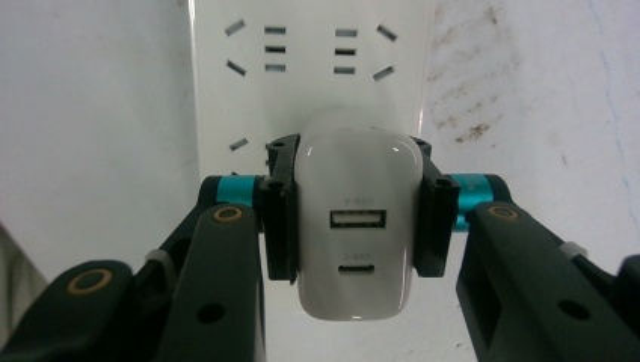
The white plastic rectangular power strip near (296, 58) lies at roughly 12 cm from the camera.
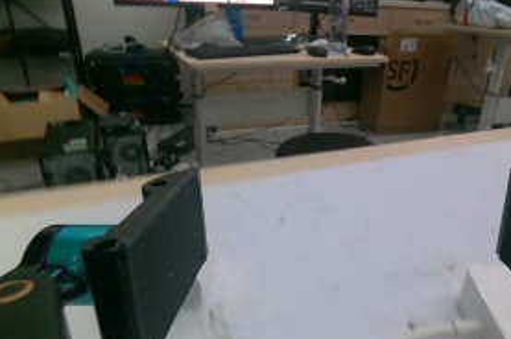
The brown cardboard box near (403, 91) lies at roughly 270 cm from the camera.
